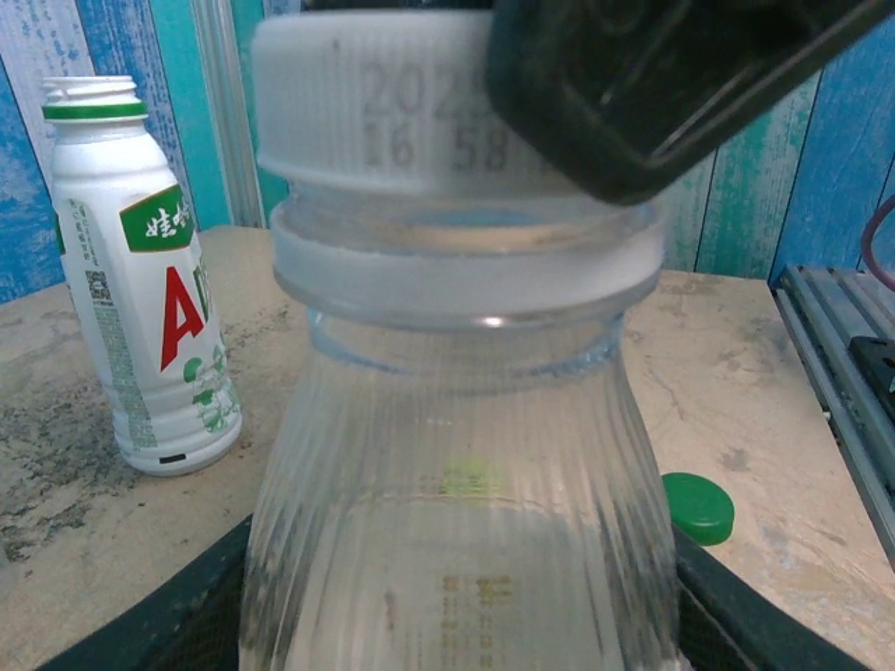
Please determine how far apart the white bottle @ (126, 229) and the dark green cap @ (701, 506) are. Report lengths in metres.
0.30

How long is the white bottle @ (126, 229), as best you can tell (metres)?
0.19

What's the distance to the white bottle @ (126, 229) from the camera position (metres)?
0.24

